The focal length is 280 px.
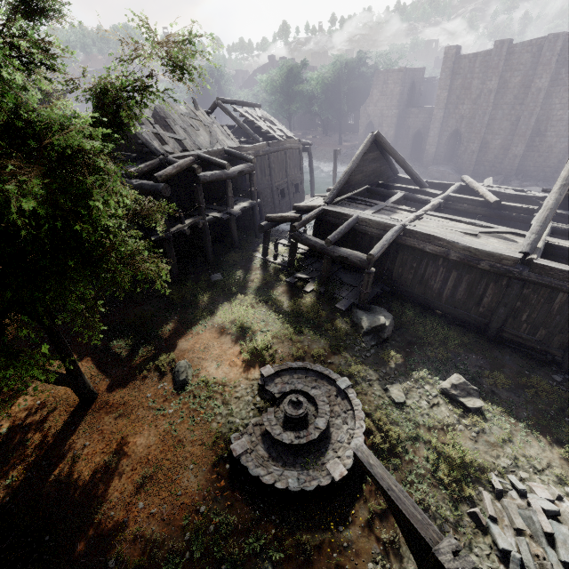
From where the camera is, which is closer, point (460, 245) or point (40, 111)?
point (40, 111)

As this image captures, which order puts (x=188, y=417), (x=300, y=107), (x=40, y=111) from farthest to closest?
(x=300, y=107) > (x=188, y=417) > (x=40, y=111)

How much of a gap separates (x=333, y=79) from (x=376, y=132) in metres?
35.4

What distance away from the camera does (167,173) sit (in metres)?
13.8

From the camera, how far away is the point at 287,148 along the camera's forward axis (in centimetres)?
2436

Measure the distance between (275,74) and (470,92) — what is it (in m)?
30.2

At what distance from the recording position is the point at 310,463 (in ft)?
25.4

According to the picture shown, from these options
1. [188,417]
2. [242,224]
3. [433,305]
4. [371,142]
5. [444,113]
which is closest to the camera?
[188,417]

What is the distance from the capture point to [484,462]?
26.3 ft

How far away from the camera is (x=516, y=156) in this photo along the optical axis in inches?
1220

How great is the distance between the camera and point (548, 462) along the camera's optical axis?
8062 mm

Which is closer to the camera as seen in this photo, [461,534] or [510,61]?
[461,534]

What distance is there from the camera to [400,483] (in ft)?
25.2

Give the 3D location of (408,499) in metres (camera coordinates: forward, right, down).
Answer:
(3.43, 1.49, 2.59)

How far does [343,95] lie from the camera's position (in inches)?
1763

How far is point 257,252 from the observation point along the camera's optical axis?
717 inches

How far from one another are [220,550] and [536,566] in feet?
22.7

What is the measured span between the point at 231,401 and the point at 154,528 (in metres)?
3.68

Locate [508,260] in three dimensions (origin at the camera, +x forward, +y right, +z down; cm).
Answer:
(1059, 833, -91)

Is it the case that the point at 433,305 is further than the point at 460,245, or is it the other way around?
the point at 433,305

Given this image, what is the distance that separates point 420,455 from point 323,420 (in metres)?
2.98

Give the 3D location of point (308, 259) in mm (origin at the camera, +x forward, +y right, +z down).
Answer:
(16938, 1403, -1508)

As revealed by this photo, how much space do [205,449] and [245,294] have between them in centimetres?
759
